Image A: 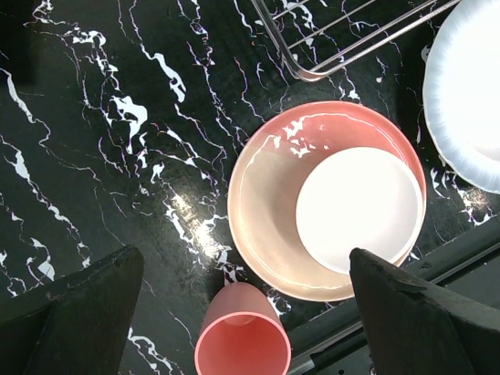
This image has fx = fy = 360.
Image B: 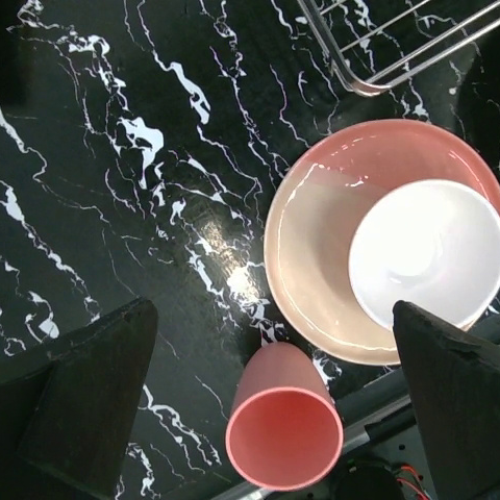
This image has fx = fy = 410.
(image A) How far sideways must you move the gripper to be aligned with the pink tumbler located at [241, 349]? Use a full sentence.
The lateral move that lines the hand up with the pink tumbler located at [241, 349] is 0.9 cm to the left.

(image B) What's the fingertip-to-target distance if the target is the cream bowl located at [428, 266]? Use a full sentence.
From the end effector fingertips to the cream bowl located at [428, 266] it is 23.6 cm.

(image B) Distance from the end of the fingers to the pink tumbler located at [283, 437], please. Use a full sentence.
The gap from the gripper tips to the pink tumbler located at [283, 437] is around 19.9 cm.

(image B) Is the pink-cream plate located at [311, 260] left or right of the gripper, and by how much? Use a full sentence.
In the left-right direction, the pink-cream plate located at [311, 260] is displaced from the claw by 2.7 cm to the right.

